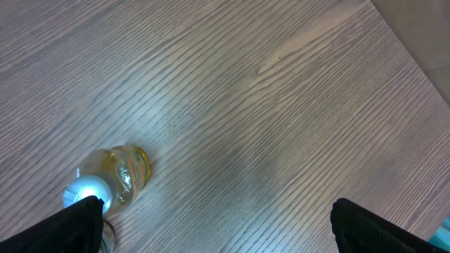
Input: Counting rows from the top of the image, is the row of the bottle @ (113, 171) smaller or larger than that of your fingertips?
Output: smaller
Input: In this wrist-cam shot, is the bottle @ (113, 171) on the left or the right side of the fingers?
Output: left
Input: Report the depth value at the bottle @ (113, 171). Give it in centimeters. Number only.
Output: 19.1
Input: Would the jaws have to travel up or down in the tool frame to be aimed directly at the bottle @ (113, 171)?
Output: down
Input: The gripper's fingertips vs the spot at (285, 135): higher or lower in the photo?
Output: lower
